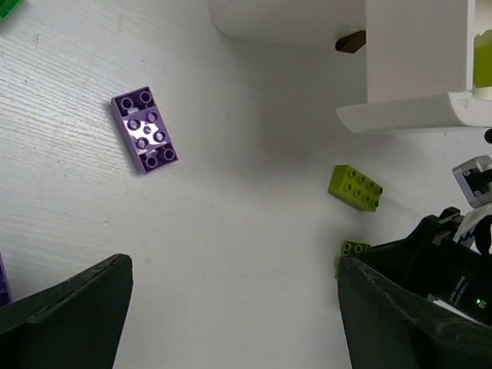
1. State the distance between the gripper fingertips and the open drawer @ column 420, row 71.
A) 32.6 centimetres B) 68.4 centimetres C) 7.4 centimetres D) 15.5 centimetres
D) 15.5 centimetres
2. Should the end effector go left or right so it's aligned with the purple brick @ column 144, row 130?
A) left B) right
A) left
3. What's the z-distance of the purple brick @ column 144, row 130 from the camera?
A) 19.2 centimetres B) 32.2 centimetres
B) 32.2 centimetres
